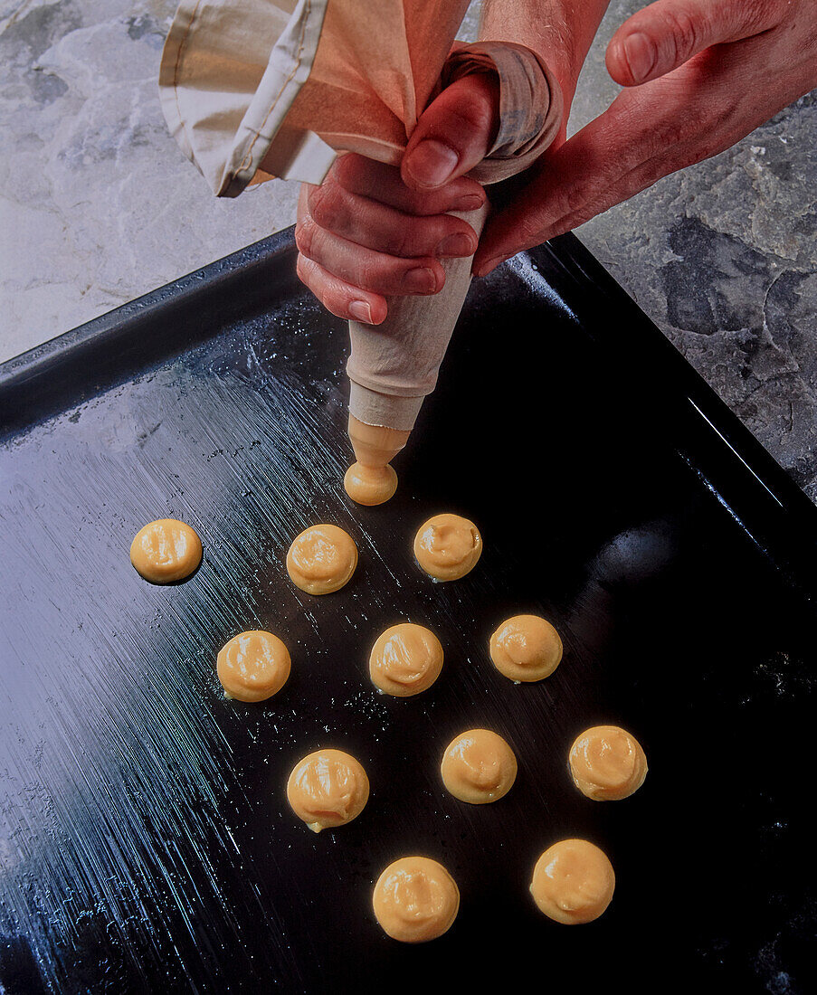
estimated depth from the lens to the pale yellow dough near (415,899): 53.4 centimetres
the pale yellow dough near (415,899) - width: 4.2 centimetres
